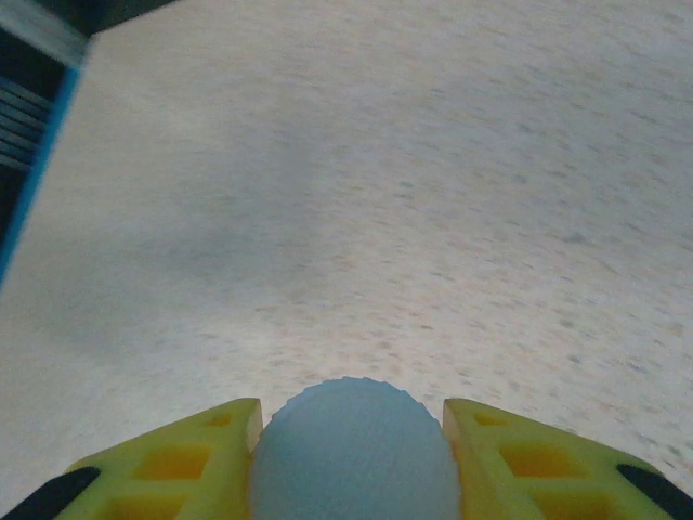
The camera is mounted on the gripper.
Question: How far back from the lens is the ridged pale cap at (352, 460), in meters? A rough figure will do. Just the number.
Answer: 0.08

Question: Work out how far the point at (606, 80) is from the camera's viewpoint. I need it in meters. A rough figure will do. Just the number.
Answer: 0.23

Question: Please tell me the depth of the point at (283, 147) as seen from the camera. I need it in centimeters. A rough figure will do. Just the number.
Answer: 36

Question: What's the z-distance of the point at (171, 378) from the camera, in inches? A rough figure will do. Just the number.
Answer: 14

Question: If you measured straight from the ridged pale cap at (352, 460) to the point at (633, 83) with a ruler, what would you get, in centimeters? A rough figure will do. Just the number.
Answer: 25

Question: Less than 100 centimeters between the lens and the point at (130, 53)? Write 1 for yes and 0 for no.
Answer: 1

